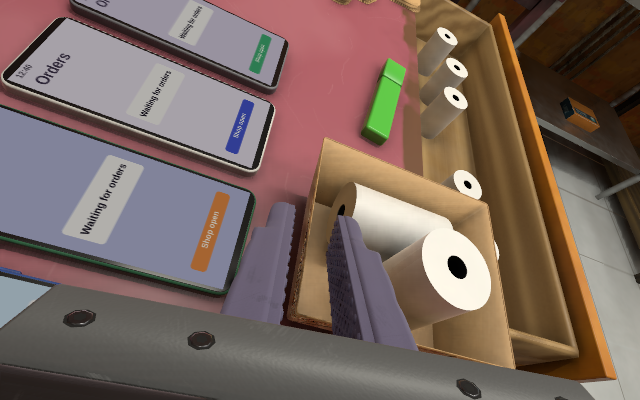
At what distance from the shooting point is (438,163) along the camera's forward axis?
0.591m

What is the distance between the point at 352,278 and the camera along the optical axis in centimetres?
12.3

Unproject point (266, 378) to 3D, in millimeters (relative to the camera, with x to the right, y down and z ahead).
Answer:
(-9, 29, 60)

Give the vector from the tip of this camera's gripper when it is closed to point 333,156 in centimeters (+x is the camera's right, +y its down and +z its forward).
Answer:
(1.4, -4.5, 6.0)

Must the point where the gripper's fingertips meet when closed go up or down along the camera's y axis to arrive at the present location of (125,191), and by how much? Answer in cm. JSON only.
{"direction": "up", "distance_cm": 2.1}

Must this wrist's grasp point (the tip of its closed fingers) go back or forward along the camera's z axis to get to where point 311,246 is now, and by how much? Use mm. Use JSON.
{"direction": "forward", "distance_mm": 69}

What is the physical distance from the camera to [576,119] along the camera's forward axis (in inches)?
70.47

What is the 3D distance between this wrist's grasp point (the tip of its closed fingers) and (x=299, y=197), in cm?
8.9

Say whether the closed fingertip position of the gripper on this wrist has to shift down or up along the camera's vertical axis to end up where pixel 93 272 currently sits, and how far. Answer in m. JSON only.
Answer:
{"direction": "down", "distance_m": 0.022}

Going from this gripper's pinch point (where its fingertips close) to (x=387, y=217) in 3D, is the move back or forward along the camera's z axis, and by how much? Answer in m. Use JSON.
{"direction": "forward", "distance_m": 0.047}

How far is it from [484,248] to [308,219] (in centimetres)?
13.2

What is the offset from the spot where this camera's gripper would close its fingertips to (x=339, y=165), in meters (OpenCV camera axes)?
(0.018, -0.040, 0.065)

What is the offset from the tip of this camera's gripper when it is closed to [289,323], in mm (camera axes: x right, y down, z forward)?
(-14, 60, 37)

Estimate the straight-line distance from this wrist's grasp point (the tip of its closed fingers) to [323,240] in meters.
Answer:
0.077

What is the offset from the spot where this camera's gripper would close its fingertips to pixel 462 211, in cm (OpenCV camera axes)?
(11.3, -0.7, 9.2)

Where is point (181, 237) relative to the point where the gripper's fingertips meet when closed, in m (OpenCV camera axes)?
(-0.076, 0.006, 0.026)

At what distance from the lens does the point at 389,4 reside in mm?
488

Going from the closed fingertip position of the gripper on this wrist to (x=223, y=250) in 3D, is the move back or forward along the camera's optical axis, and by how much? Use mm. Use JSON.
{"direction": "forward", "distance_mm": 33}

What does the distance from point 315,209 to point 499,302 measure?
0.450 feet

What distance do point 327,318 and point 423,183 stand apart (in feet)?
0.376
